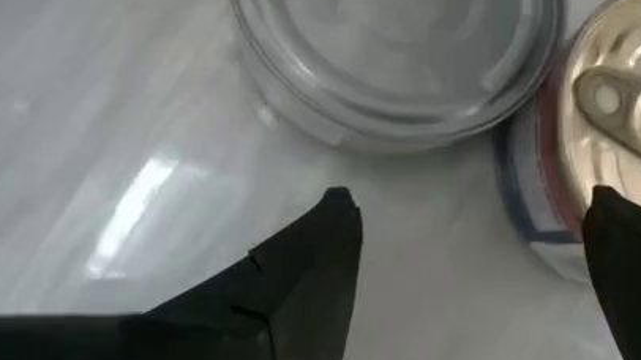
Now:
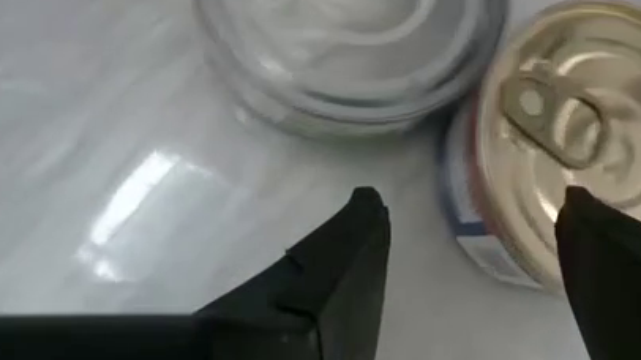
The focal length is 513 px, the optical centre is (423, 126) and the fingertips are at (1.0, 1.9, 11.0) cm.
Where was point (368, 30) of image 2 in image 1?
[423, 40]
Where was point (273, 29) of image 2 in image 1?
[321, 41]
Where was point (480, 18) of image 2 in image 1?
[538, 16]
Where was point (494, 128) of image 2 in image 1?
[576, 129]
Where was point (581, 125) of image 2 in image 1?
out of view
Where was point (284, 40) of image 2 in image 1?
[335, 54]
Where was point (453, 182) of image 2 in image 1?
[525, 190]
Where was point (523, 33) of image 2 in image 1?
[590, 27]
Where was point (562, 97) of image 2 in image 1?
[637, 89]
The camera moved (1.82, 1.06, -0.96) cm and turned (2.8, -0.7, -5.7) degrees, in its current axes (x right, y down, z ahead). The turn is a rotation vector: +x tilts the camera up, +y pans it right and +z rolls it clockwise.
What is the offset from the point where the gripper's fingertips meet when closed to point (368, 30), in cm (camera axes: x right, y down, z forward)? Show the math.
Match in image 1: (423, 40)
Lens distortion: small
With the camera's turn undone = (423, 40) rotated by (-2.8, 0.7, 5.7) degrees = (436, 66)
Parallax in x = 436 − 368 = 68 px
Pixels from centre = 436 − 423 = 13 px
Depth = (focal length × move right − pixels from centre × move ahead) / parallax = (513 × 1.82 − 13 × (-0.96)) / 68 = (933.66 − (-12.48)) / 68 = 946.14 / 68 = 13.9 cm
Right of the camera = (x − centre x) × depth / focal length = (368 − 423) × 13.9 / 513 = -1.5 cm
Down from the camera = (y − centre y) × depth / focal length = (30 − 126) × 13.9 / 513 = -2.6 cm
From the fingertips = (right, down, depth) − fingertips = (-1.5, -2.6, 13.9) − (1.0, 1.9, 11.0) = (-2.5, -4.5, 2.9) cm
Between the fingers? no
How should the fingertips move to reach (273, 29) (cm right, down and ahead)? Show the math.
Match in image 1: (321, 41)
Lens distortion: small
With the camera's turn undone = (321, 41) rotated by (-2.8, 0.7, 5.7) degrees = (336, 57)
Parallax in x = 336 − 273 = 63 px
Pixels from centre = 336 − 423 = -87 px
Depth = (focal length × move right − pixels from centre × move ahead) / parallax = (513 × 1.82 − (-87) × (-0.96)) / 63 = (933.66 − 83.52) / 63 = 850.14 / 63 = 13.5 cm
Right of the camera = (x − centre x) × depth / focal length = (273 − 423) × 13.5 / 513 = -3.9 cm
Down from the camera = (y − centre y) × depth / focal length = (29 − 126) × 13.5 / 513 = -2.6 cm
From the fingertips = (right, down, depth) − fingertips = (-3.9, -2.6, 13.5) − (1.0, 1.9, 11.0) = (-4.9, -4.5, 2.5) cm
Between the fingers? no
